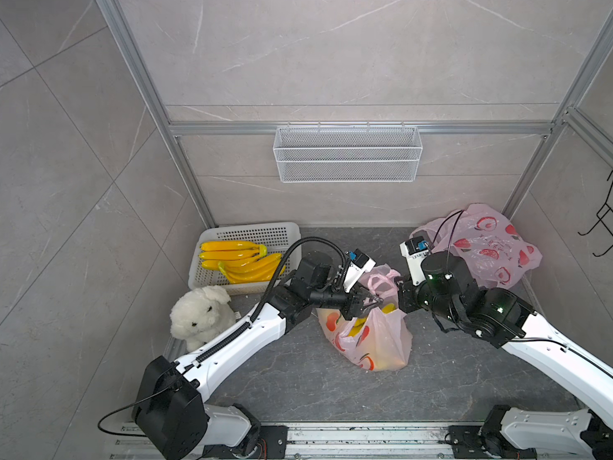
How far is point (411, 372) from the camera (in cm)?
86.3
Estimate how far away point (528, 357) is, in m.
0.448
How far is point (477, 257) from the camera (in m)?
1.048
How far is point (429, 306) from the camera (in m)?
0.564
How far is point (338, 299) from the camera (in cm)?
65.0
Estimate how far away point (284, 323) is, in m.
0.549
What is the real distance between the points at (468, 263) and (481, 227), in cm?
14.5
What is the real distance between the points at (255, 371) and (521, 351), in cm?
69.2
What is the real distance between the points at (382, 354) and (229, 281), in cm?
53.9
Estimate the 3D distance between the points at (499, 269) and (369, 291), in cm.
56.2
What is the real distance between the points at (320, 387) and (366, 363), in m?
0.151
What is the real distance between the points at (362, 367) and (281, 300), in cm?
37.4
